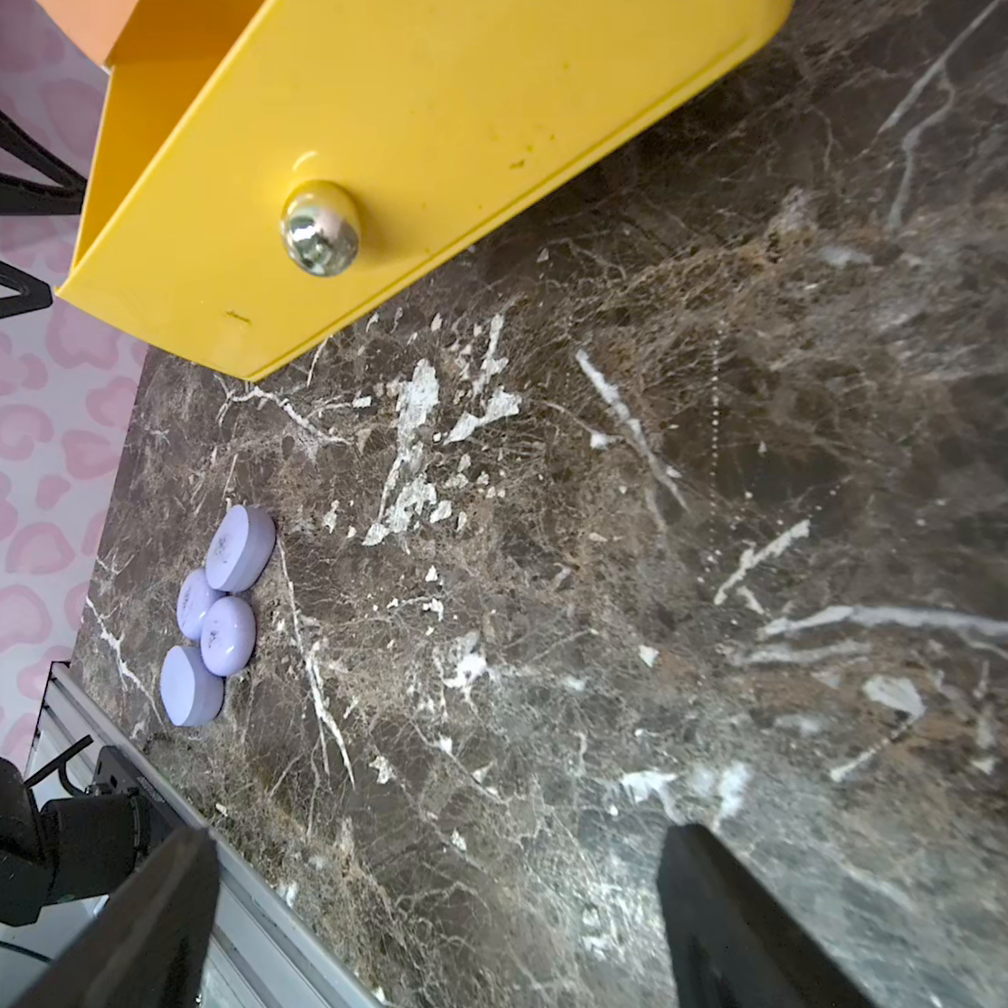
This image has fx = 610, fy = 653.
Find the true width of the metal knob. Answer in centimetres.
2.0 centimeters
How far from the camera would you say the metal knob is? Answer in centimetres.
16.0 centimeters
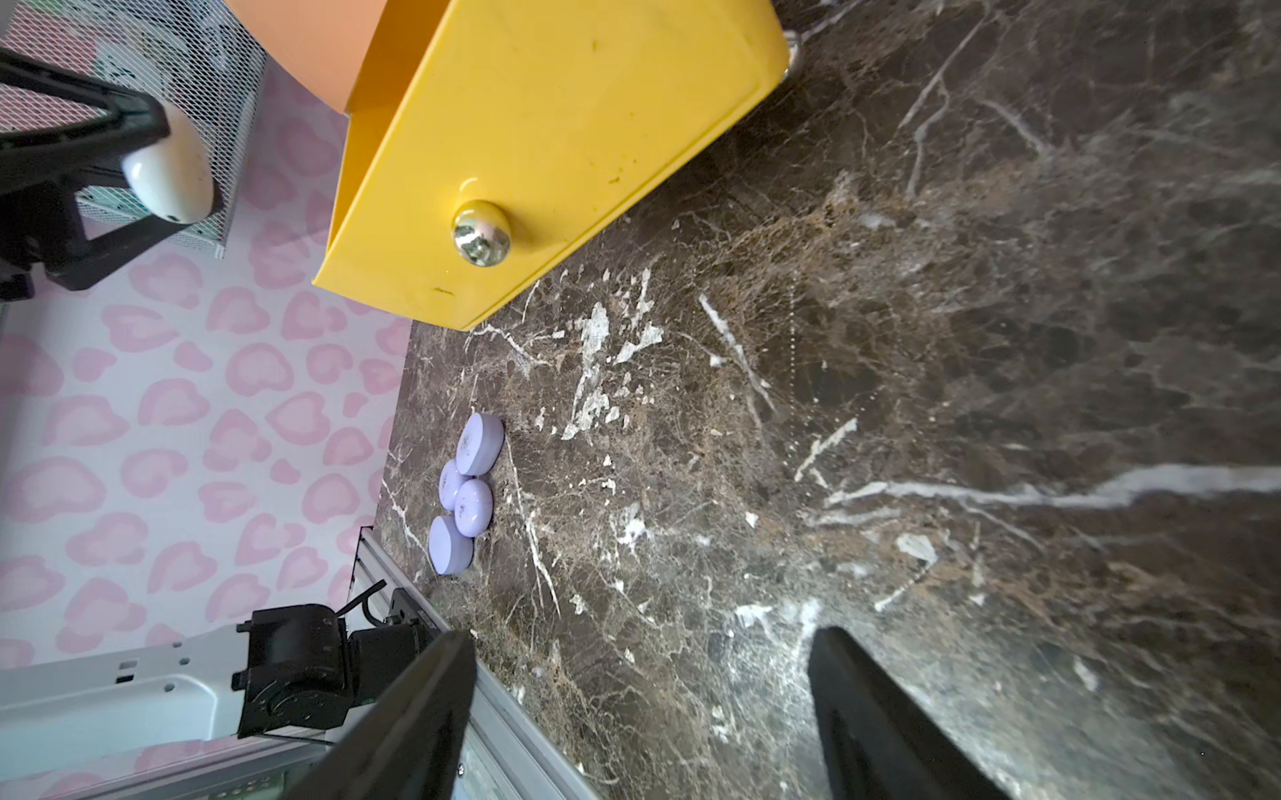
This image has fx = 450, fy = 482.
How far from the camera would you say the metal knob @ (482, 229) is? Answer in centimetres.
16.4 centimeters
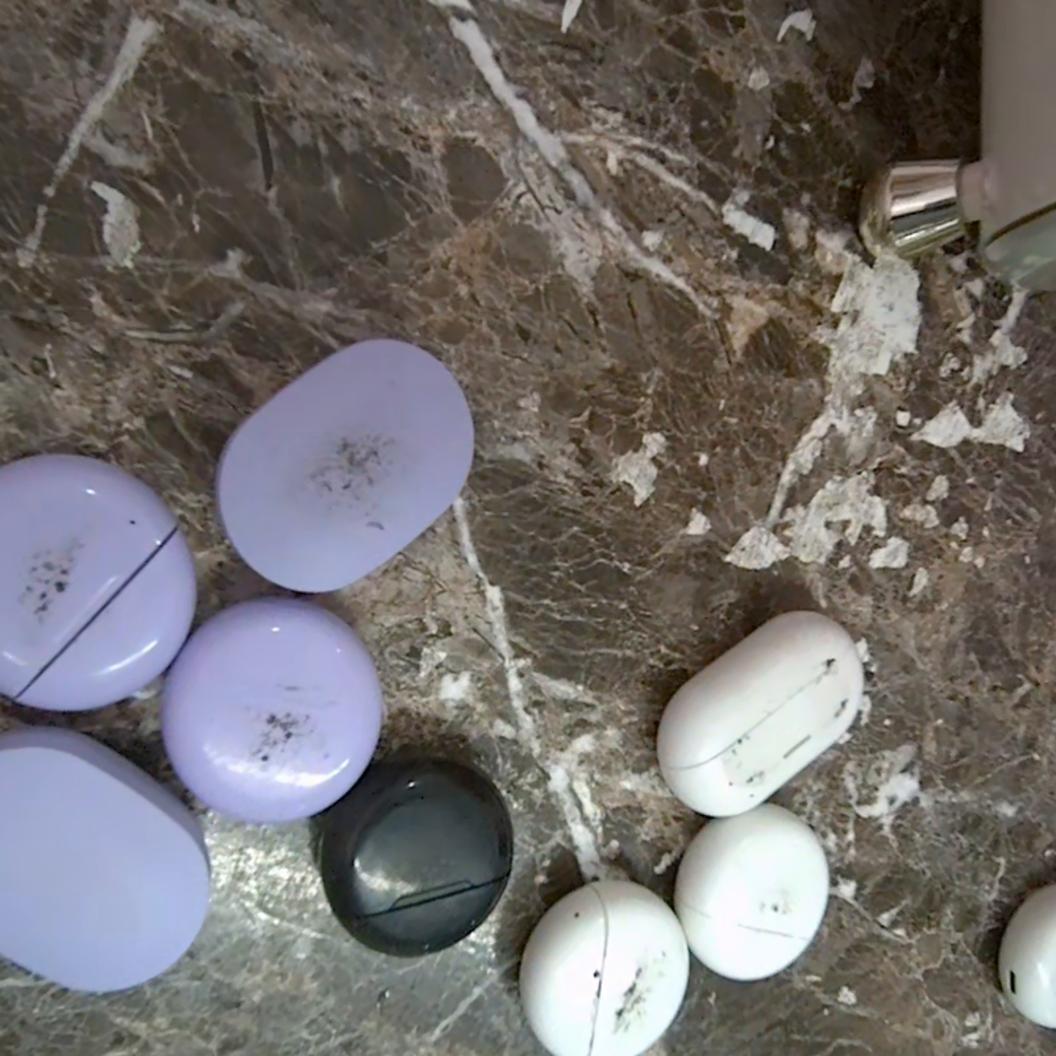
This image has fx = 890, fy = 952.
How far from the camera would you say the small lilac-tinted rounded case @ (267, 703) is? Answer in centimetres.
19.5 centimeters
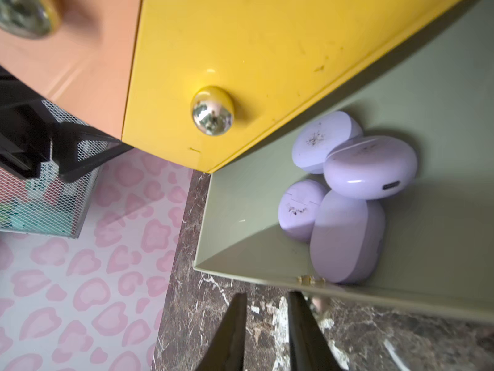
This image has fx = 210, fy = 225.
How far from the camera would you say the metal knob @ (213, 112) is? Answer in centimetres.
9.8 centimeters
